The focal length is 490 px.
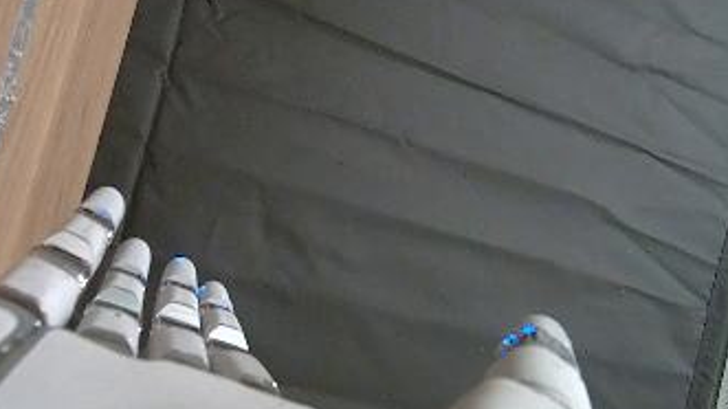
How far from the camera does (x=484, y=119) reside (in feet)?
2.12

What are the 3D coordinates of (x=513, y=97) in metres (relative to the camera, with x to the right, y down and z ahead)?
(0.172, -0.117, 0.663)

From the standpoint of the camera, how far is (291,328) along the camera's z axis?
544mm

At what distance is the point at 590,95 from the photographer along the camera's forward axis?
70.2cm

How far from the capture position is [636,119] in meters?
0.72

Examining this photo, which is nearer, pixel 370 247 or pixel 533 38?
pixel 370 247

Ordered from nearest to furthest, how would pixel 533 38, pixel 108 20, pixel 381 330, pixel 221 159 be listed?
1. pixel 108 20
2. pixel 221 159
3. pixel 381 330
4. pixel 533 38

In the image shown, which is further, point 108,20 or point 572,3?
point 572,3

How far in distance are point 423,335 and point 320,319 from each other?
12.7 cm

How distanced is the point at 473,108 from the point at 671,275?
1.102 feet

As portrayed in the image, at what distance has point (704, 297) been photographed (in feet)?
2.44

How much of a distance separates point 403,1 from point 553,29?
0.20m

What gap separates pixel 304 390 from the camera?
0.54 m

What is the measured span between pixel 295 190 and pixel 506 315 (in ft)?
0.97

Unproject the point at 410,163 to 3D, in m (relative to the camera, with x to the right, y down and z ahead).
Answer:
(0.047, -0.042, 0.609)

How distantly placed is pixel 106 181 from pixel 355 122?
0.29 metres

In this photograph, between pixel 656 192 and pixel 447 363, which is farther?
pixel 656 192

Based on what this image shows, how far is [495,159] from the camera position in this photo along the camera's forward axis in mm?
650

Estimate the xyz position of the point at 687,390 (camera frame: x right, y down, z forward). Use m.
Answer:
(0.407, 0.228, 0.726)

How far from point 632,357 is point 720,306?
0.476ft

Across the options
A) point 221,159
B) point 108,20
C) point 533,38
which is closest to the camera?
point 108,20

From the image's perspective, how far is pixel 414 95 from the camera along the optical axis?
0.62 m

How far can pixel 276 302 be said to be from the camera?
1.771 ft
